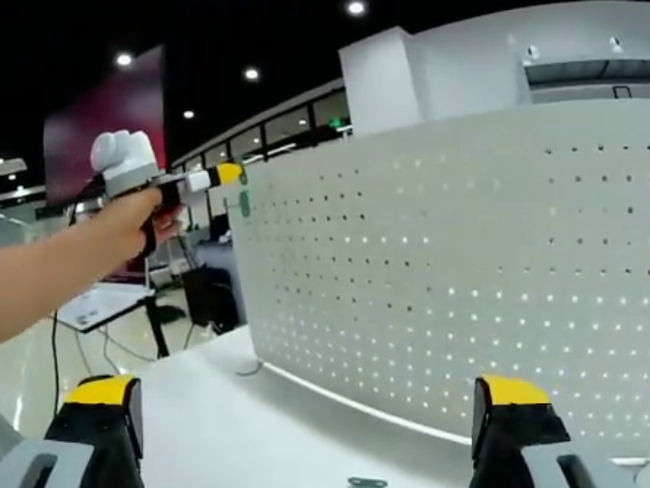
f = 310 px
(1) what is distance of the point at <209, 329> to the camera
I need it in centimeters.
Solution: Close to 265.9 centimeters.
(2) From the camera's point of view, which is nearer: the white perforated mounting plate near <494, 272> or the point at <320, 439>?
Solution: Pretty sure it's the white perforated mounting plate near <494, 272>.
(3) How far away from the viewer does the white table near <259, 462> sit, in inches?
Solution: It's roughly 12.3 inches from the lens.
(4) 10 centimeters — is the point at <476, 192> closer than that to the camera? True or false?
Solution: false
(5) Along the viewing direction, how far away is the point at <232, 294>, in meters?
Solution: 2.626 meters from the camera.
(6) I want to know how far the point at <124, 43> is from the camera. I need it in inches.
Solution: Its depth is about 83.7 inches.
